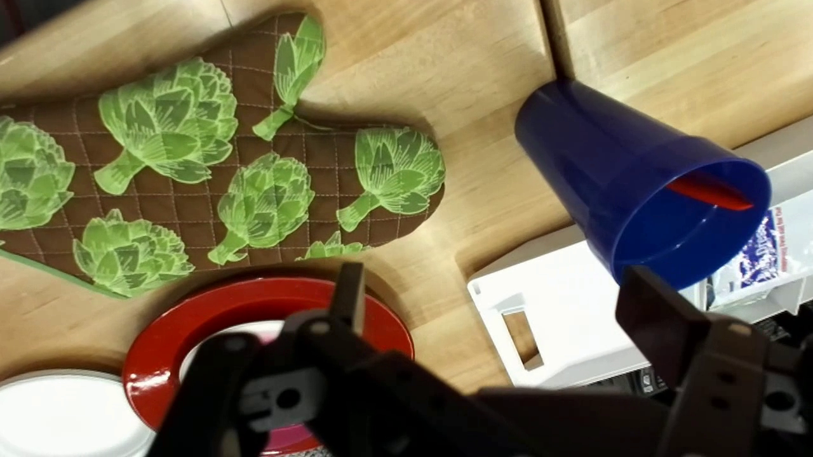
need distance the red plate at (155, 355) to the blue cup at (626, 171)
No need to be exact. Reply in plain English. The Euclidean distance from the red plate at (155, 355) to the blue cup at (626, 171) measures 38cm.
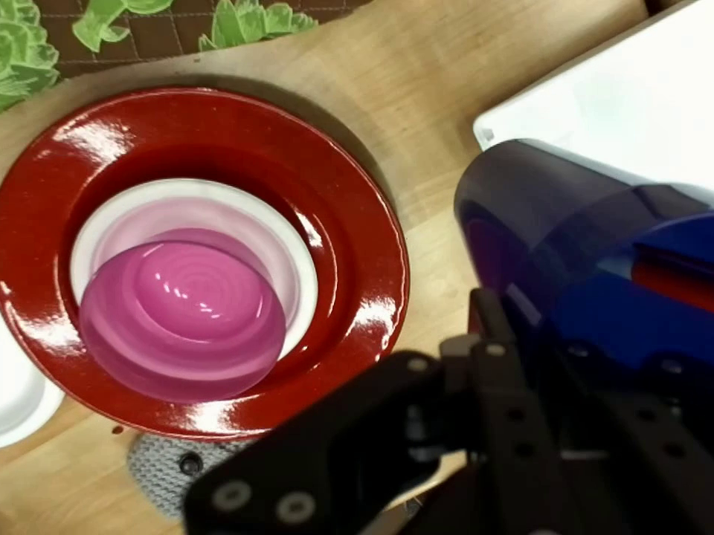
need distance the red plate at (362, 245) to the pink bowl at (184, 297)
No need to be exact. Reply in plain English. The Euclidean distance from the red plate at (362, 245) to the pink bowl at (184, 297) measures 13cm.
